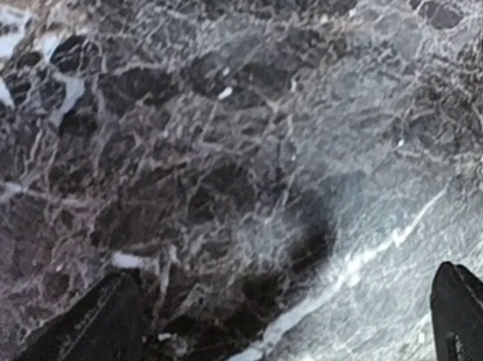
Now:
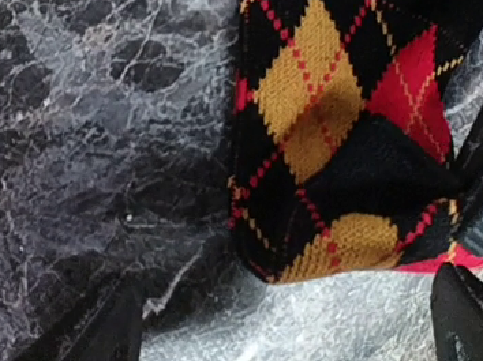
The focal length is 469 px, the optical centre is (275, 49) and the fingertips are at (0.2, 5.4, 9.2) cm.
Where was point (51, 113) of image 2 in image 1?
[354, 24]
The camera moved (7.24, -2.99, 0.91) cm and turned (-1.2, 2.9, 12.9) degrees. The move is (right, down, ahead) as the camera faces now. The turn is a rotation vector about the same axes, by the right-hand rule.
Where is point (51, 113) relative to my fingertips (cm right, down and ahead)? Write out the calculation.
Same point in image 1: (354, 24)
Lens distortion: too large to triangulate
Estimated depth ~ 11.4 cm
Right of the camera ~ -6.0 cm
Down from the camera ~ 1.7 cm
Offset = (right, down, depth) - fingertips = (-6.0, 1.7, 11.4) - (0.2, 5.4, 9.2) = (-6.2, -3.7, 2.2) cm
Between the fingers? no
